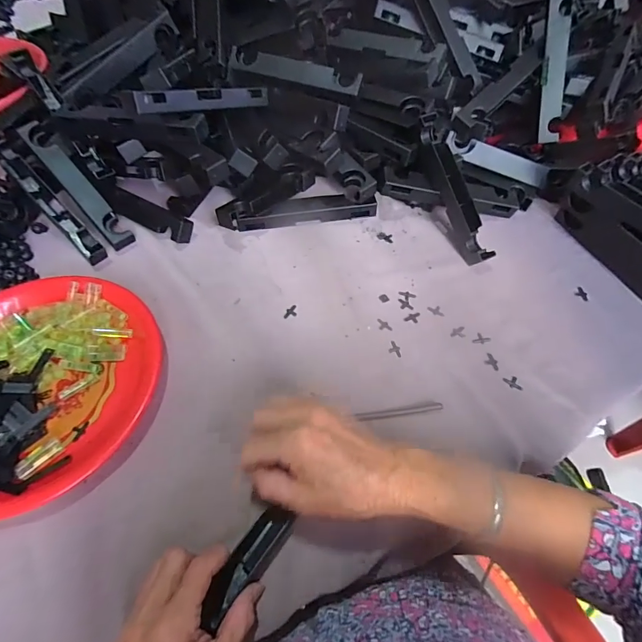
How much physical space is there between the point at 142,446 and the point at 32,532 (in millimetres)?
105

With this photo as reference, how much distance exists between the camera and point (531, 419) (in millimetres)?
409

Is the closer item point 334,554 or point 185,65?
point 334,554

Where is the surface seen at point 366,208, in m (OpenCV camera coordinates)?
(0.066, -0.162, 0.572)

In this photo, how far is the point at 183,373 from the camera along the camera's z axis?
1.442ft

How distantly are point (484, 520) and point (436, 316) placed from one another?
25.4 cm

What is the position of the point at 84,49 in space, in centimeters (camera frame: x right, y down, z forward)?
(-38.6, -44.3, 65.3)

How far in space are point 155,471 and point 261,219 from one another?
0.346 meters

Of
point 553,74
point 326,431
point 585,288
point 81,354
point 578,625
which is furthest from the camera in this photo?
point 553,74

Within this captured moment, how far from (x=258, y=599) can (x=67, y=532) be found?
0.177 metres

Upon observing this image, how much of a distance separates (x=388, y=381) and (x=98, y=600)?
322mm

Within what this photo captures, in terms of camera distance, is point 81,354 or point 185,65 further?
point 185,65

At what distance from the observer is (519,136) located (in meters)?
0.668

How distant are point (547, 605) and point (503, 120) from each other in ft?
2.213

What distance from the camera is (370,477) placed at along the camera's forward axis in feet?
0.899

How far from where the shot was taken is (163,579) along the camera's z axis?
0.291m

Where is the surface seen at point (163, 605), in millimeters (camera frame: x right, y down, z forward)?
(-107, 194, 277)

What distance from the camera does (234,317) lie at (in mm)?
482

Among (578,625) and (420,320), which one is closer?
(578,625)

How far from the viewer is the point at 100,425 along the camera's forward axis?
0.407m

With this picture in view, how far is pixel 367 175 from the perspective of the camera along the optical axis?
0.544 meters

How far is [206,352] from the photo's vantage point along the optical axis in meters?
0.451

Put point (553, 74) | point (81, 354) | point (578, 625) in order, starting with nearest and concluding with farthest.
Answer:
point (578, 625)
point (81, 354)
point (553, 74)
